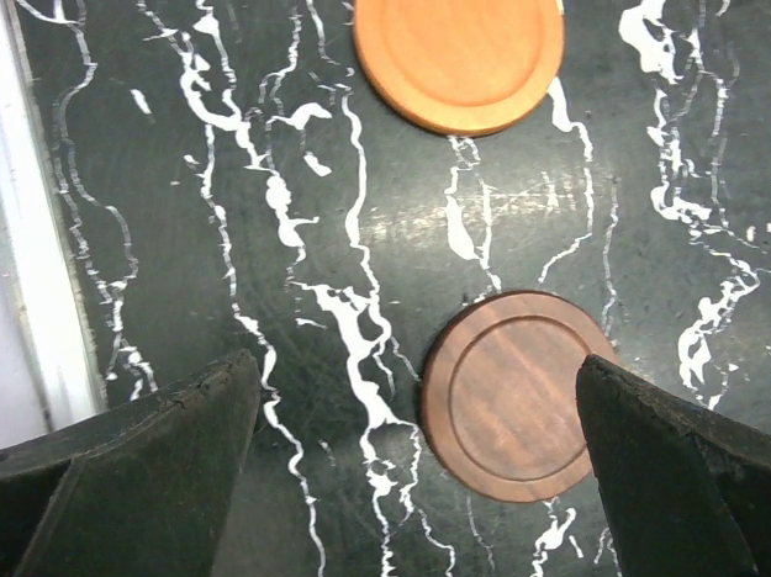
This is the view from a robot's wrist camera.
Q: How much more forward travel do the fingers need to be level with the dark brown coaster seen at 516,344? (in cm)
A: The dark brown coaster seen at 516,344: 4.7 centimeters.
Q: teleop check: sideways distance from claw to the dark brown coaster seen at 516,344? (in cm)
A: Approximately 4.1 centimeters right.
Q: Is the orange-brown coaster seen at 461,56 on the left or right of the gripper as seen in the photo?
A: Right, judging by the image.
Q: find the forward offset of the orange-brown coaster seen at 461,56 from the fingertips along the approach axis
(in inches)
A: 5.4 inches.
